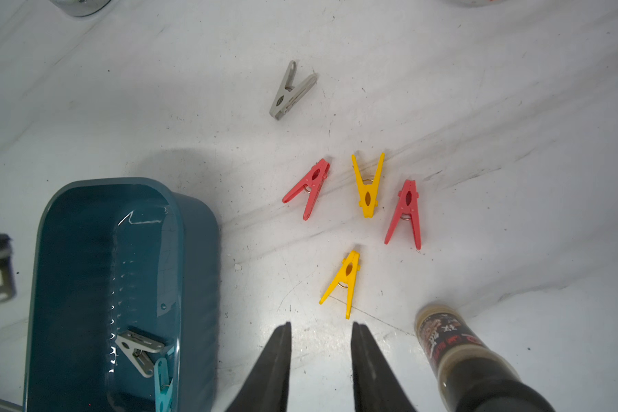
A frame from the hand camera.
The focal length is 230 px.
What lateral offset separates the yellow peg at pixel (344, 282) from the gripper's fingertips (centimeters)?
-> Right: 1.8 centimeters.
Measured only along the gripper's pointing direction, how far away from the fingertips is the dark bottle at pixel (460, 356) (centimeters)?
-> 1.6 centimeters.
is it lined up with the red peg at pixel (310, 189) within 3.2 centimeters or not
1: Yes
2: No
-> 1
What's the spacing between the jaw tips and the loose grey peg at pixel (290, 93)?
1: 21.5 centimeters
2: 43.4 centimeters
-> 1
Say whether the arm needs to shift left or right to align with the dark bottle at pixel (460, 356).
1: right
2: left
-> 1
Give the along-axis distance from the fingertip plane to the red peg at pixel (310, 189).
1: 68.3 centimeters
2: 32.0 centimeters
3: 14.9 centimeters
-> 3
